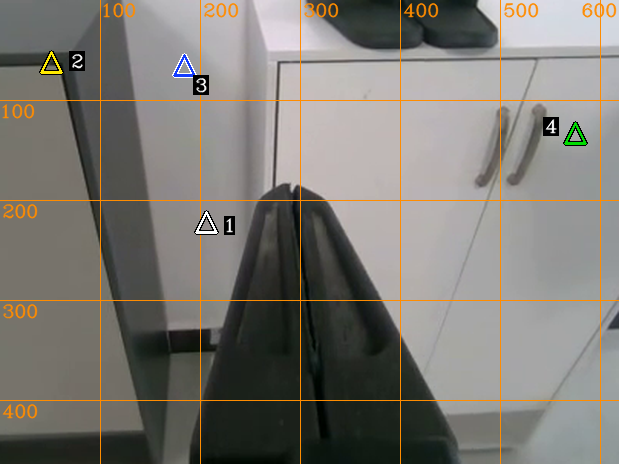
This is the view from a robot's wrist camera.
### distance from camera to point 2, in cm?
40.3

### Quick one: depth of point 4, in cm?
53.6

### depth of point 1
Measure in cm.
91.2

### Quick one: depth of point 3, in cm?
71.4

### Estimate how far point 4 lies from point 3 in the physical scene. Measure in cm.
50.5

